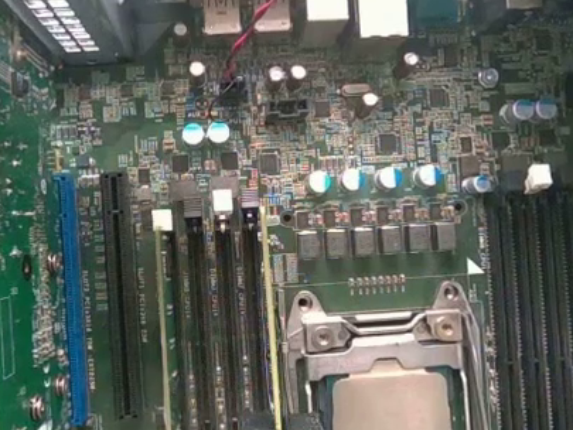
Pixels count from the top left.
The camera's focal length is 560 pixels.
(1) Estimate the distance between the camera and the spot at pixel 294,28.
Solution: Roughly 20.4 cm
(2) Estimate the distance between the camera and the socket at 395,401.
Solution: Roughly 20.7 cm
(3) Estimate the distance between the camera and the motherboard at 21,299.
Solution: Roughly 15.3 cm
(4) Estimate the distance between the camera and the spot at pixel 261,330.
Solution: Roughly 20.8 cm
